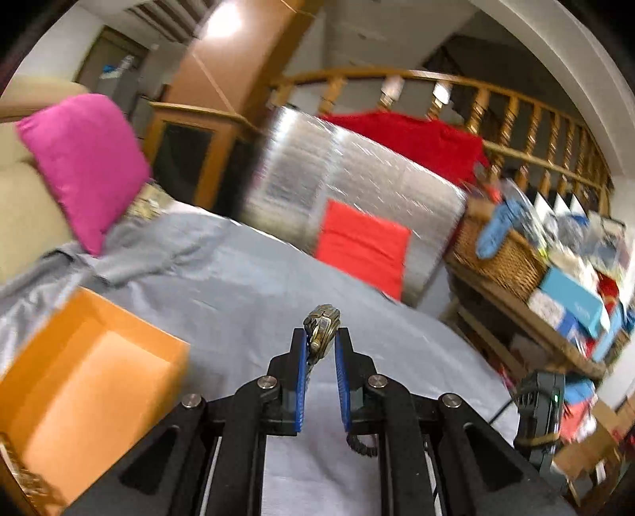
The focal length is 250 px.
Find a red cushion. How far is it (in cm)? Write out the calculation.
Pixel: (360, 244)
Edge pixels: (320, 233), (404, 264)
Apparent size = sqrt((404 - 320)^2 + (264 - 233)^2) = 90 px
True size ≈ 38.6 cm
Depth = focal length * true size / apparent size = 250 * 38.6 / 90 = 107.2 cm
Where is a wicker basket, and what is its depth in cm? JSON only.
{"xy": [516, 267], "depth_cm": 68.6}
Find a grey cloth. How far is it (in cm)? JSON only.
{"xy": [221, 285], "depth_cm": 54.9}
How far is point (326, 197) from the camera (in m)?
1.050
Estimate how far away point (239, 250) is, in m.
0.644
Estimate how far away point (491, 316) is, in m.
0.990
